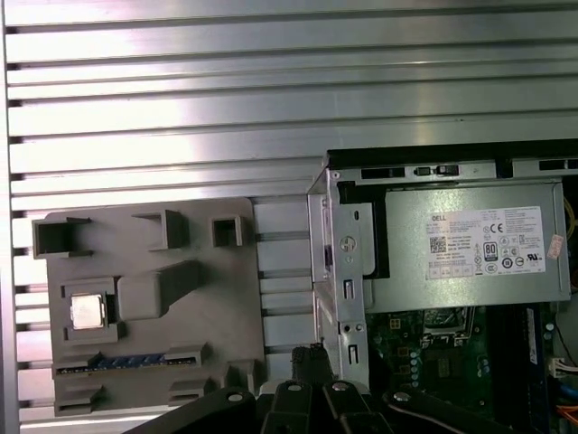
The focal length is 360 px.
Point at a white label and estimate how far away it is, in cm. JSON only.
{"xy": [484, 241], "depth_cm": 22.8}
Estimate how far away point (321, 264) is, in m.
0.372
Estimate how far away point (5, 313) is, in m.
0.376
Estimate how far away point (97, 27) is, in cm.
38.8
